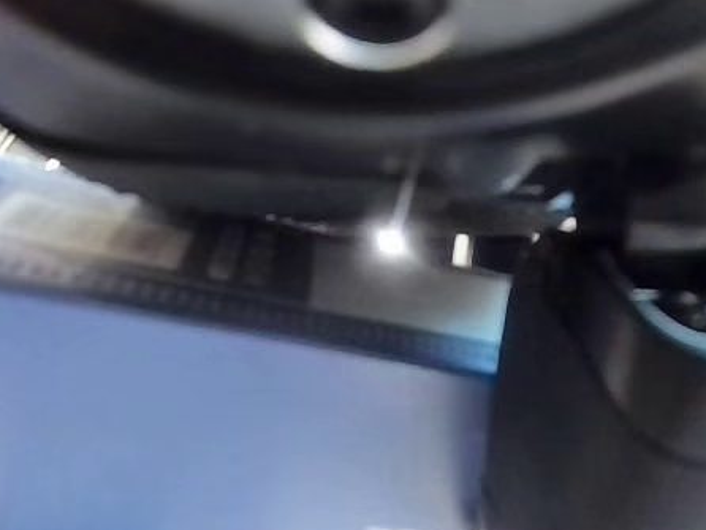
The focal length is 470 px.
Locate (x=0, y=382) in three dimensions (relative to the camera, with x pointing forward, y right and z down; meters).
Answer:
(0.078, -0.055, 0.019)

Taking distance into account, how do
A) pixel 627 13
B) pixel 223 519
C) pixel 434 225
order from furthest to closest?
pixel 223 519 → pixel 434 225 → pixel 627 13

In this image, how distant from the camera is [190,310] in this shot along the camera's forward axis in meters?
0.073

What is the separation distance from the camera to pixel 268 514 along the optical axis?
0.086 meters

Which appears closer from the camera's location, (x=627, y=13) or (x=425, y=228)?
(x=627, y=13)

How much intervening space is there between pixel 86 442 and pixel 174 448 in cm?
1.5

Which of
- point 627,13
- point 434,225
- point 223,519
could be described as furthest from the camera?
point 223,519

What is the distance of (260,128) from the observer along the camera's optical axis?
2.03 inches

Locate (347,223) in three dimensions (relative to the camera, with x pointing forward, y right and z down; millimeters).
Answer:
(70, -1, -6)

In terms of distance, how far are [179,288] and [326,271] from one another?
26 mm

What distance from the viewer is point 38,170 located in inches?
4.09

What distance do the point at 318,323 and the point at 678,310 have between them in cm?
5.0

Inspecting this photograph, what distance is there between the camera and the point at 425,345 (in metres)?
0.077

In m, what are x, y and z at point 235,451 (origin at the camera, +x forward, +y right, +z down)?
(0.081, -0.021, 0.033)

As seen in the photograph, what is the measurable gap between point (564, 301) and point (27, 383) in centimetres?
8.1

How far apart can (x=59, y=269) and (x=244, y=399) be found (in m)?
0.034

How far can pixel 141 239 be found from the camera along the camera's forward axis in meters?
0.088

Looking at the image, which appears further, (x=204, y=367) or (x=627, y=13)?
(x=204, y=367)

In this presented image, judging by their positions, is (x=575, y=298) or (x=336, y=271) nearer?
(x=575, y=298)

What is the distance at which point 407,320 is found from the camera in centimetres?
8.1

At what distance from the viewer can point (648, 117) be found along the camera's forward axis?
1.81 inches

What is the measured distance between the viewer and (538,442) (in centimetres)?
5.6

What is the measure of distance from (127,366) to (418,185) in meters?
0.053
